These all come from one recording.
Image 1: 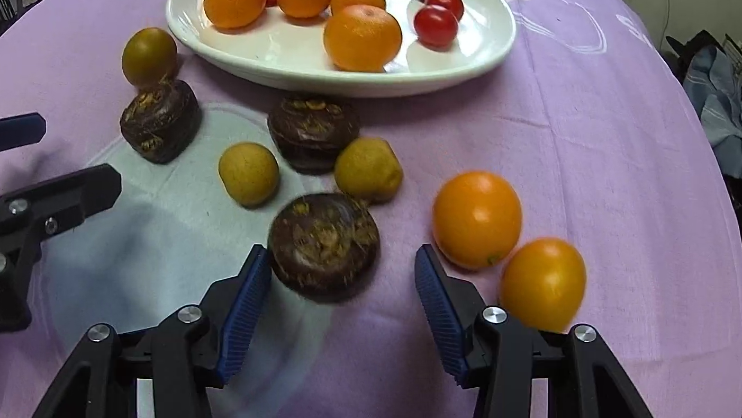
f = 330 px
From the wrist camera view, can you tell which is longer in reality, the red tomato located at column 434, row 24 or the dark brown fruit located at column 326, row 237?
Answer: The dark brown fruit.
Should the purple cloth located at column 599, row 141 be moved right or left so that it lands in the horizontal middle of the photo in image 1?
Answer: Left.
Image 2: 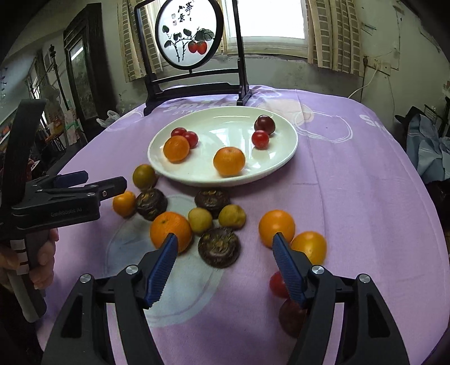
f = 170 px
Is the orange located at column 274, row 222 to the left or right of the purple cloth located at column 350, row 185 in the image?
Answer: Left.
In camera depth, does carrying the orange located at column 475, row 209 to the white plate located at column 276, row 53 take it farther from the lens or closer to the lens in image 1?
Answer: Farther.
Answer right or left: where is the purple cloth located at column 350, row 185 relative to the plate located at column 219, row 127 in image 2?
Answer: Right.
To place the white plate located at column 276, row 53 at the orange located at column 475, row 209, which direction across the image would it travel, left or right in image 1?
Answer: Right.
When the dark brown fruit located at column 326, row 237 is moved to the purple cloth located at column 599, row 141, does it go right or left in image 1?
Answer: Right.
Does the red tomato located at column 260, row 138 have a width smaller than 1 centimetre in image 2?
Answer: No.
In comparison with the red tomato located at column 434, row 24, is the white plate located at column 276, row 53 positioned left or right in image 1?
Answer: Left.
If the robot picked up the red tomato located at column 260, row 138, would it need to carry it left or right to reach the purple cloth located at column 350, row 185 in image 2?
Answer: Right.
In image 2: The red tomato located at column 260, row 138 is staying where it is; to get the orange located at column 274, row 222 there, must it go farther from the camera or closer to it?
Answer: Farther.
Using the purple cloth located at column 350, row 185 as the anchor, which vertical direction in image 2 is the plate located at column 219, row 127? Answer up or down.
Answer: Up.
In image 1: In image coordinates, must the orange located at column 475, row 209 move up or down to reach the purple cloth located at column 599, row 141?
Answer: Up.
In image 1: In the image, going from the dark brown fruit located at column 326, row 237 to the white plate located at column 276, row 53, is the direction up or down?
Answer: Up.
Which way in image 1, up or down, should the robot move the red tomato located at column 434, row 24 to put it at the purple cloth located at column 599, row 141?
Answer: Down.
